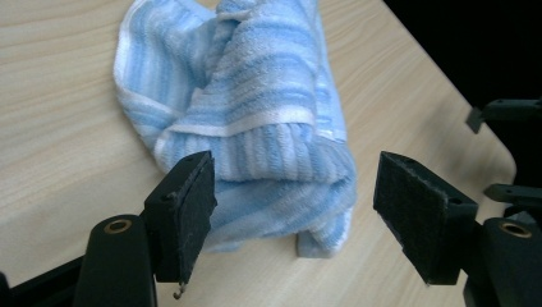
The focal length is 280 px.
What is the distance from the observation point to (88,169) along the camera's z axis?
153 mm

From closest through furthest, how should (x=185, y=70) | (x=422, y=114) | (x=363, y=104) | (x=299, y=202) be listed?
(x=299, y=202) < (x=185, y=70) < (x=363, y=104) < (x=422, y=114)

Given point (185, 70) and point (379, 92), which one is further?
point (379, 92)

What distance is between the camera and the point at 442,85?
36.5cm

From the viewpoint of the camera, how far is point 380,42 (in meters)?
0.343

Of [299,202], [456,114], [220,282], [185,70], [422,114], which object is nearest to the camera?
[299,202]

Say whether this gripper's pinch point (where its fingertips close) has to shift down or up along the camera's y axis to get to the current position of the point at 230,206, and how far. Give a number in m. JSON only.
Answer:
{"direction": "down", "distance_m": 0.019}

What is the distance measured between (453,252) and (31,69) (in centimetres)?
21.9

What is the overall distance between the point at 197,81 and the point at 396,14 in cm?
35.6

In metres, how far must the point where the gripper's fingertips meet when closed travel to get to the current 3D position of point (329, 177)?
0.025

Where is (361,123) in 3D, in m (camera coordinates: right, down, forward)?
(0.087, -0.029, 0.267)

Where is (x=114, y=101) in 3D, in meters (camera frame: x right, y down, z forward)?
(-0.098, -0.033, 0.173)

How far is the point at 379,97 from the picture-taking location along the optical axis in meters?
0.297

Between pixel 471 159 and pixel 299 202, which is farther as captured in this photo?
pixel 471 159

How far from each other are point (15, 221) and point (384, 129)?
0.283 meters

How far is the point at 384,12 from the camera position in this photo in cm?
37.3

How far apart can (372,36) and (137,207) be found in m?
0.325

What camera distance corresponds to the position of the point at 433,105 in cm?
33.7

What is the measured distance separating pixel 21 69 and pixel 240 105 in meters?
0.130

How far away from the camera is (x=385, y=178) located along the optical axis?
9.6 cm

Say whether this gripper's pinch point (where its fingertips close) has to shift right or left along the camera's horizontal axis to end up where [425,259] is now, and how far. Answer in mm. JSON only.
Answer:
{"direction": "right", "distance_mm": 32}

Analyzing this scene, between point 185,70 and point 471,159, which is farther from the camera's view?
point 471,159

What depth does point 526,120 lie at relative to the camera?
260mm

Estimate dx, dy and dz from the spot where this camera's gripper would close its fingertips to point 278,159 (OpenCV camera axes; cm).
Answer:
(-0.6, -0.5, 1.6)

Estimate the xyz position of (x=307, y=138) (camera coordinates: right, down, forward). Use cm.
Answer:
(1.8, -0.7, 13.5)

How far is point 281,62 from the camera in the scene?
0.141 metres

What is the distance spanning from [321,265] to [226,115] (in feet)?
0.395
